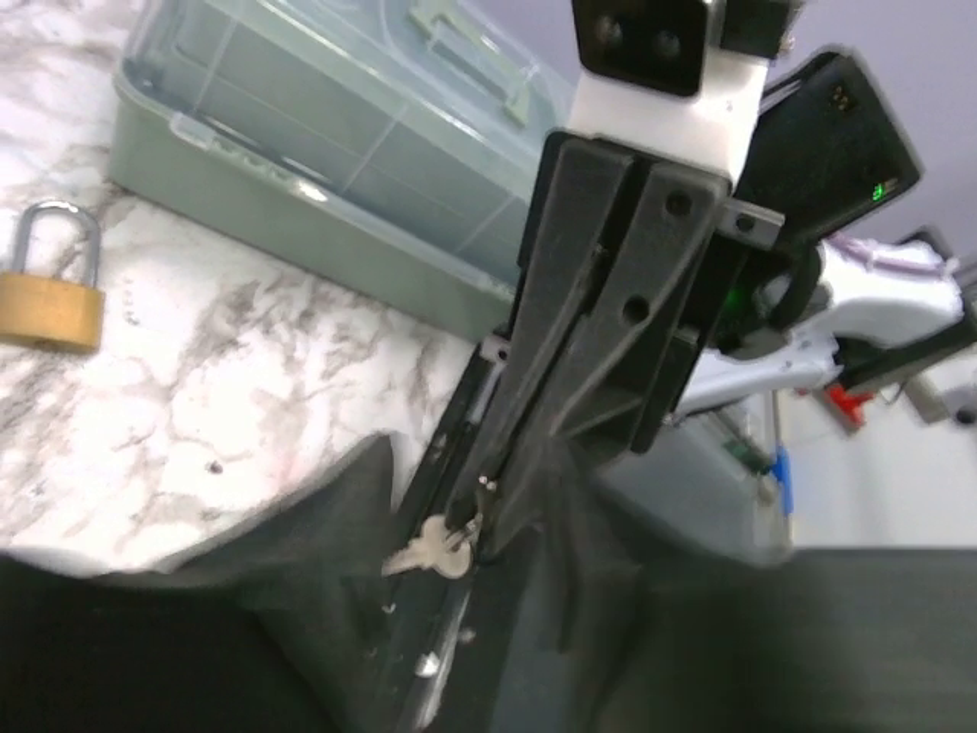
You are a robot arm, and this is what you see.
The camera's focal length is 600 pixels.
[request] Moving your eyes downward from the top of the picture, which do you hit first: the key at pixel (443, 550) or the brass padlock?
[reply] The brass padlock
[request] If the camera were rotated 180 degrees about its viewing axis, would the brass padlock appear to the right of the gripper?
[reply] Yes
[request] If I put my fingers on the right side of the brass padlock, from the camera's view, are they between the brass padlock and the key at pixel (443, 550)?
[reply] Yes
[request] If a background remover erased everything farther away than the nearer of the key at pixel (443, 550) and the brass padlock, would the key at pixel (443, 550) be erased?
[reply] No
